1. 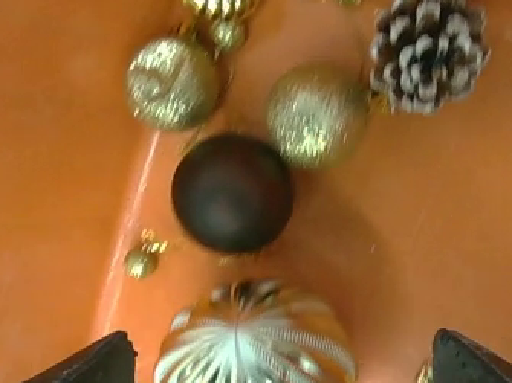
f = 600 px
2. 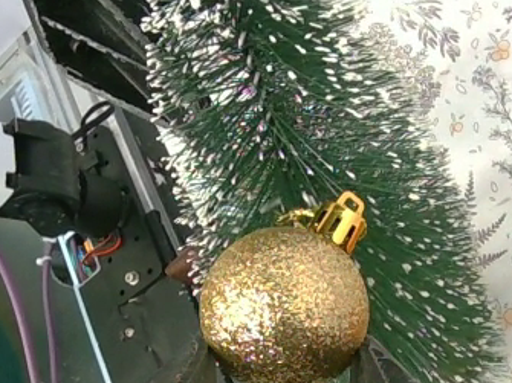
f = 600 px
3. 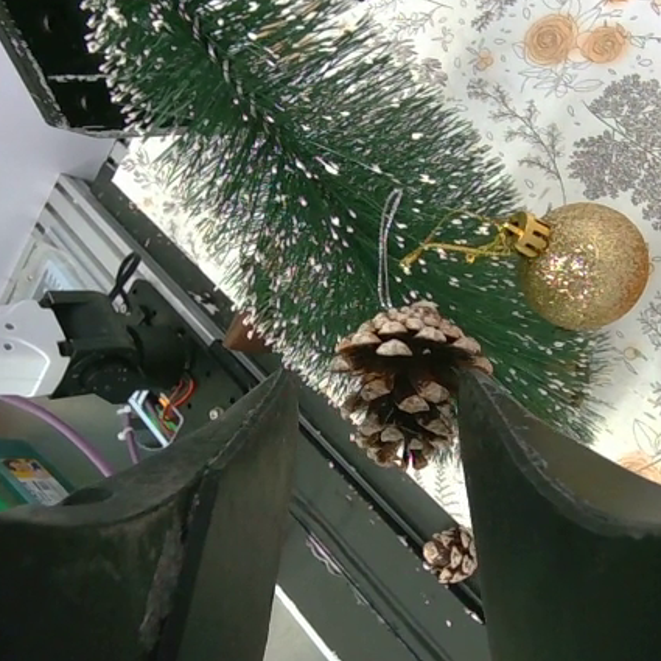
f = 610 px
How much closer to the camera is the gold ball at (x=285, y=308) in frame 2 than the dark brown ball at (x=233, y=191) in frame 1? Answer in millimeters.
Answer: 95 mm.
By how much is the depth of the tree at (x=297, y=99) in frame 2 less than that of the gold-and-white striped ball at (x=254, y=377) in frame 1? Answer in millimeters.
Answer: 35 mm.
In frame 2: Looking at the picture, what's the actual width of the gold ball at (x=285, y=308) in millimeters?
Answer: ~36 mm.
